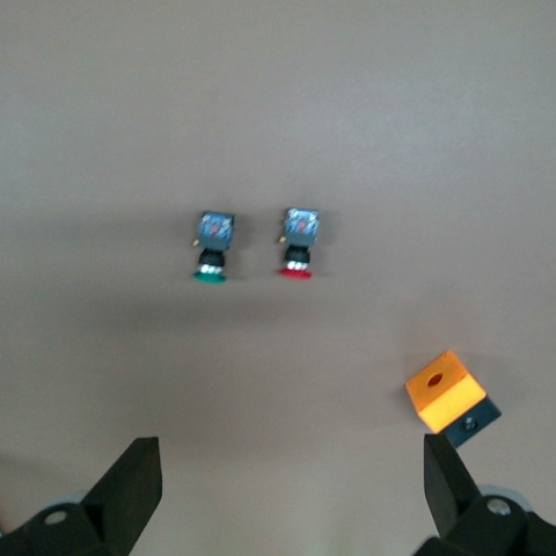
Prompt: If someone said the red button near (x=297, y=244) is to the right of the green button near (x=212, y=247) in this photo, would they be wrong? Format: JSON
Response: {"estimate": "no"}

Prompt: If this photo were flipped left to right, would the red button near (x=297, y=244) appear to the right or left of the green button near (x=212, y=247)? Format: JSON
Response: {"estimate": "left"}

